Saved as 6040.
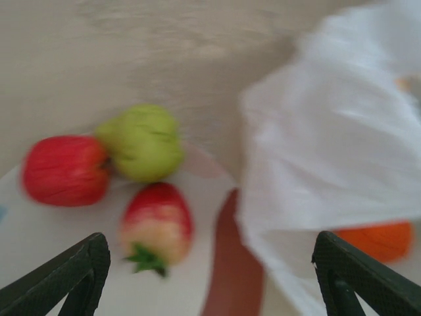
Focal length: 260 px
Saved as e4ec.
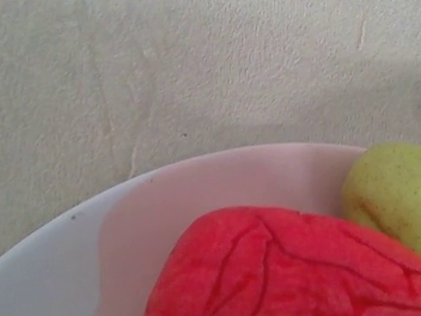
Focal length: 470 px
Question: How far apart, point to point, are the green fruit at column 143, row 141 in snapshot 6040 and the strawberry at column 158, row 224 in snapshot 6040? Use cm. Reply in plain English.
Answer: A straight line from the green fruit at column 143, row 141 in snapshot 6040 to the strawberry at column 158, row 224 in snapshot 6040 would be 6.3 centimetres long.

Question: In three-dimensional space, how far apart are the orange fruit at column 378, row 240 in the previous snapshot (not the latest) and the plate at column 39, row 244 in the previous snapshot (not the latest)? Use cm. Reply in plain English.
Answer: From the orange fruit at column 378, row 240 in the previous snapshot (not the latest) to the plate at column 39, row 244 in the previous snapshot (not the latest) it is 28.7 centimetres.

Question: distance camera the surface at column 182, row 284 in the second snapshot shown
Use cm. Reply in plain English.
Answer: The range from the camera to the surface at column 182, row 284 in the second snapshot shown is 8.0 centimetres.

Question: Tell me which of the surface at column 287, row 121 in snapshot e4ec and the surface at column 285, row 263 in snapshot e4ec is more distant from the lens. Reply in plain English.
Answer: As for the surface at column 287, row 121 in snapshot e4ec and the surface at column 285, row 263 in snapshot e4ec, the farther away is the surface at column 287, row 121 in snapshot e4ec.

